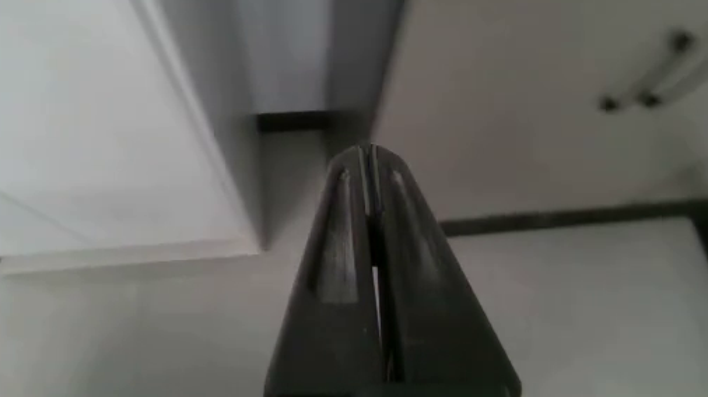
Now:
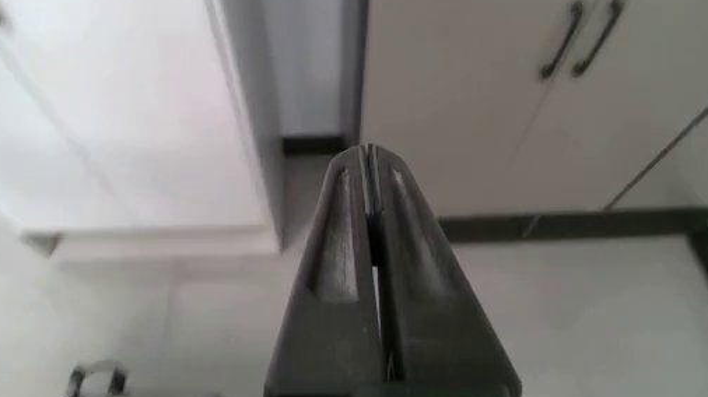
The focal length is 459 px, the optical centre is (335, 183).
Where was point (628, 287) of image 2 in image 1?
[631, 279]
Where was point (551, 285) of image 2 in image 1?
[555, 283]
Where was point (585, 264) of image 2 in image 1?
[589, 258]
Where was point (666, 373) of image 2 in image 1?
[665, 364]
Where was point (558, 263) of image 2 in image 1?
[562, 259]
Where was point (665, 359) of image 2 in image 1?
[664, 350]
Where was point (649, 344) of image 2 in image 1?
[650, 336]
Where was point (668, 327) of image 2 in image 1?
[668, 317]
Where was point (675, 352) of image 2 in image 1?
[674, 343]
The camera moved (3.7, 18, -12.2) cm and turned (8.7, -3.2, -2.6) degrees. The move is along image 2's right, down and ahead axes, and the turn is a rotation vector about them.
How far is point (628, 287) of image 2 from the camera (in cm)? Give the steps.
Same point in image 1: (631, 279)
Lens distortion: small
Without the rotation = (631, 279) rotated by (-8.7, 3.2, 2.6) degrees = (678, 376)
Disparity in y = 376 - 287 = 89 px
Pixels from centre = 376 - 183 = 193 px
Depth = (focal length * move down - pixels from centre * move ahead) / disparity = (459 * 18 - 193 * (-12.2)) / 89 = (8262 - (-2354.6)) / 89 = 10616.6 / 89 = 119.3 cm
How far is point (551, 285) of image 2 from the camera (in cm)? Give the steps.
Same point in image 1: (555, 283)
Lens distortion: small
Without the rotation = (555, 283) rotated by (-8.7, 3.2, 2.6) degrees = (592, 375)
Disparity in y = 375 - 285 = 90 px
Pixels from centre = 375 - 183 = 192 px
Depth = (focal length * move down - pixels from centre * move ahead) / disparity = (459 * 18 - 192 * (-12.2)) / 90 = (8262 - (-2342.4)) / 90 = 10604.4 / 90 = 117.8 cm
